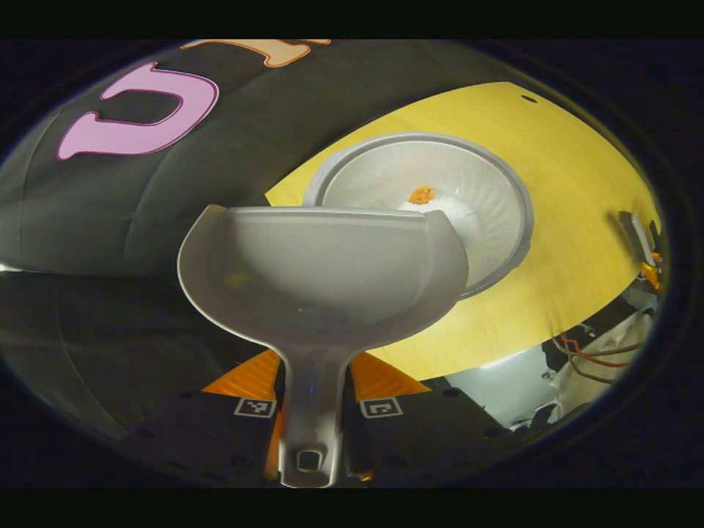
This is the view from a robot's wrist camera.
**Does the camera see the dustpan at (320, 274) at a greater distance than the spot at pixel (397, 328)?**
Yes

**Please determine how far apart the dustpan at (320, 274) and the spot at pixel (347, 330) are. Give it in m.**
0.050

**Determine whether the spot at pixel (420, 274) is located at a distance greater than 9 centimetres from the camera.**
Yes

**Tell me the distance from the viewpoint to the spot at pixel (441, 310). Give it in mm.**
136

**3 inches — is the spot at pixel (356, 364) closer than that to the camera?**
No

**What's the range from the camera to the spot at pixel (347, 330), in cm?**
15.4

